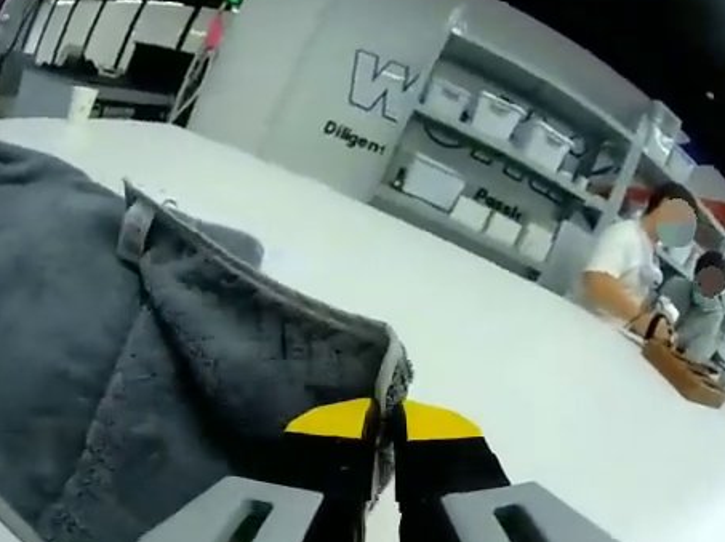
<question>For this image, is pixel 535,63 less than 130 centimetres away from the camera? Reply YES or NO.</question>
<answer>NO</answer>
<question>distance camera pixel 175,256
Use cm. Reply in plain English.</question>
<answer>Along the camera's viewing axis, pixel 175,256 is 21.1 centimetres out.</answer>
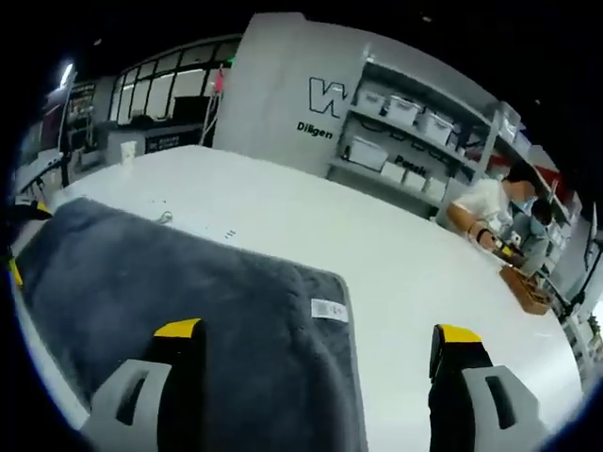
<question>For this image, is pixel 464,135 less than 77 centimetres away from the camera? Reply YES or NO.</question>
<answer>NO</answer>
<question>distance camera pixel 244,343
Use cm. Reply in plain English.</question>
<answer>Along the camera's viewing axis, pixel 244,343 is 18.1 centimetres out.</answer>
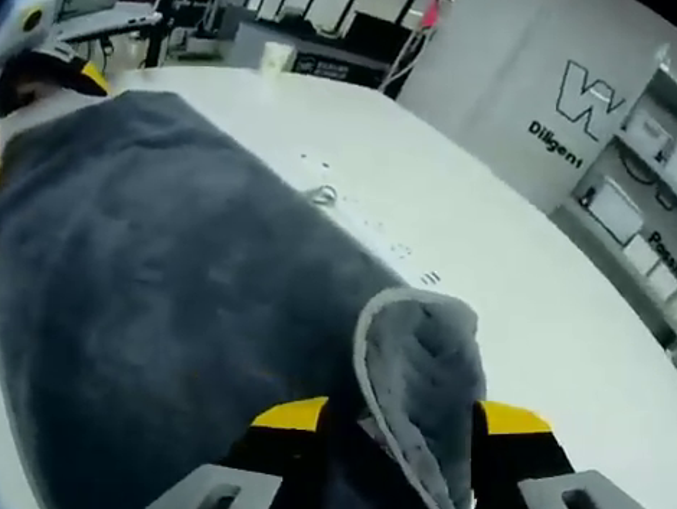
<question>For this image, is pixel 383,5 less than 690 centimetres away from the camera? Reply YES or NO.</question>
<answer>YES</answer>
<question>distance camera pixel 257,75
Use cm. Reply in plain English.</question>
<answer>Along the camera's viewing axis, pixel 257,75 is 63.3 centimetres out.</answer>
